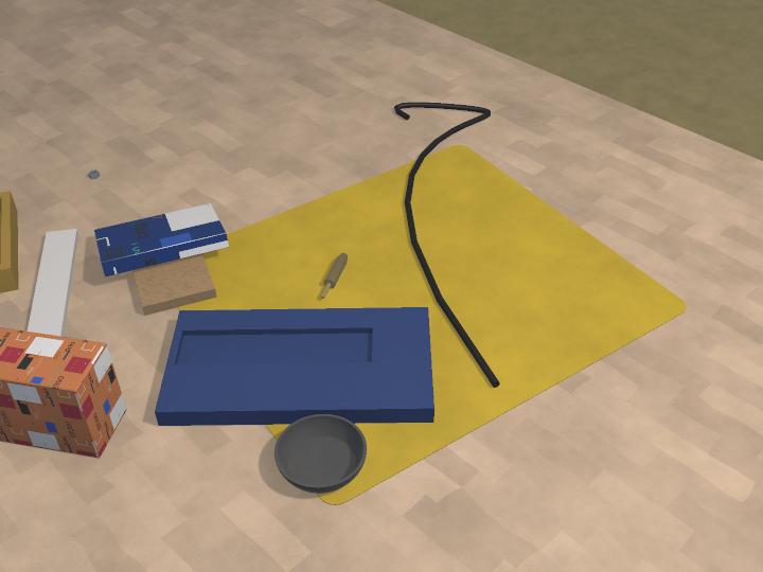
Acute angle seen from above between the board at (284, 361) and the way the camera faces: 89 degrees
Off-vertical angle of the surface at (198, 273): 90 degrees
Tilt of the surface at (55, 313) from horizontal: 0 degrees
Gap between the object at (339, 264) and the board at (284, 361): 0.026 meters
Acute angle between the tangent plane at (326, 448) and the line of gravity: 90 degrees
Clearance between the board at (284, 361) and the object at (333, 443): 0.006 meters
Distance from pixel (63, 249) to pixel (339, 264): 0.260 meters
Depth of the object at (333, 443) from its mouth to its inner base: 0.015 meters
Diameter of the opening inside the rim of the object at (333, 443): 0.062 meters
